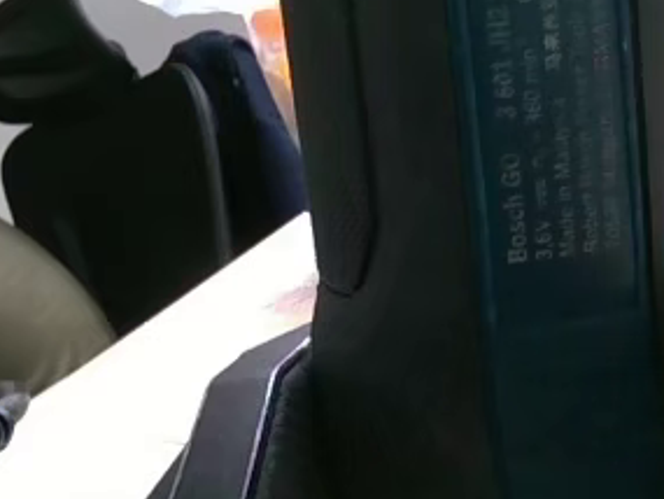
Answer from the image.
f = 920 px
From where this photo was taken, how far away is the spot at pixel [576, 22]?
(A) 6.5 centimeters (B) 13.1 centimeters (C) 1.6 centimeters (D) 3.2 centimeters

(A) 6.5 centimeters

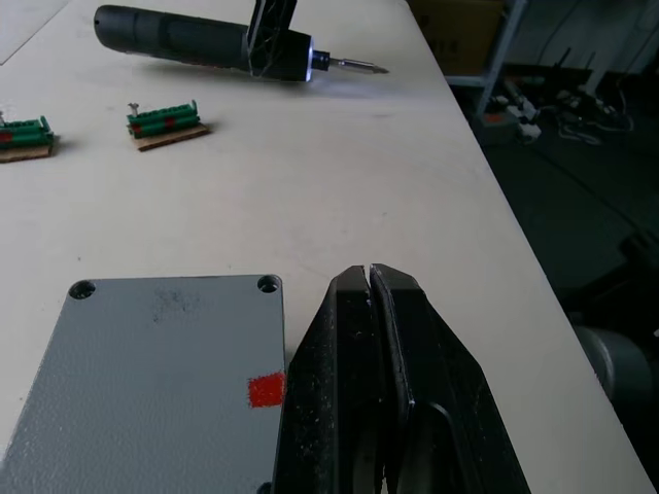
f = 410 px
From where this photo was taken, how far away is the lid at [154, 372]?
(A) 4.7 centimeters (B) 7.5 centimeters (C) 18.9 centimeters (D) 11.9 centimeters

(D) 11.9 centimeters

